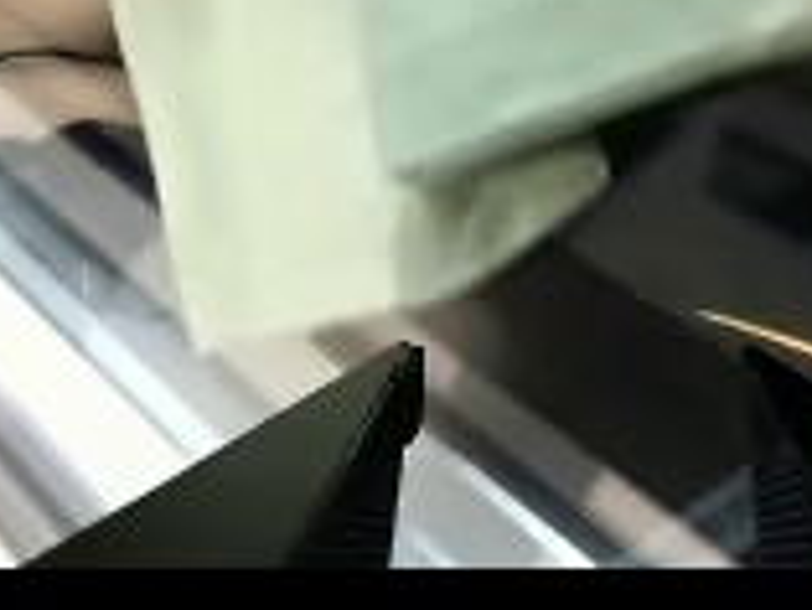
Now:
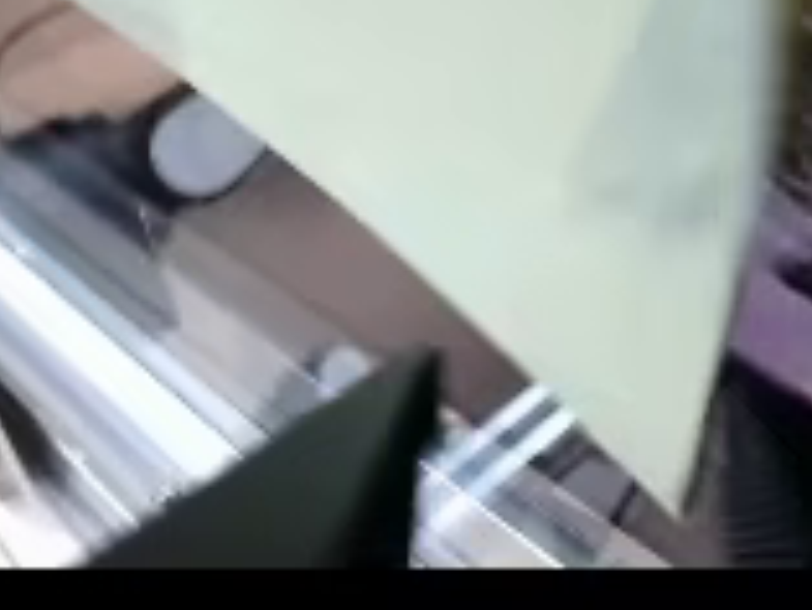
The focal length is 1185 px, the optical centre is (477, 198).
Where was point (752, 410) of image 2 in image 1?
on the gripper
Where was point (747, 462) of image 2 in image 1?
on the gripper
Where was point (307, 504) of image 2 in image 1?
on the gripper
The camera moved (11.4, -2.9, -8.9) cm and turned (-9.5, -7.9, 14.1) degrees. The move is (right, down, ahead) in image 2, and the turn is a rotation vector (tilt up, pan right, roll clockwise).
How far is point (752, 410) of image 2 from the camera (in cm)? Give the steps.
Match in image 1: it moves with the camera, so can't triangulate
Depth ≈ 14.0 cm
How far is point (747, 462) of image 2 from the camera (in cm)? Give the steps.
Match in image 1: it moves with the camera, so can't triangulate
Depth ≈ 14.1 cm
